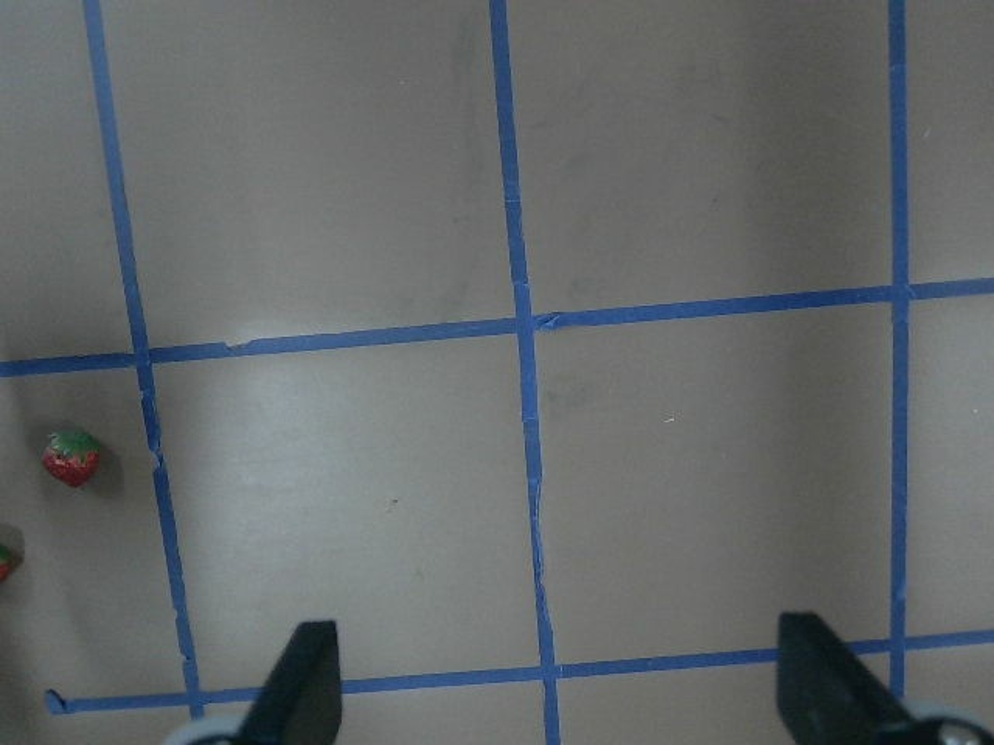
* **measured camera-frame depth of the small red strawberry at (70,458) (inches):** 17.3
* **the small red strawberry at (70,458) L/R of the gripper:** left
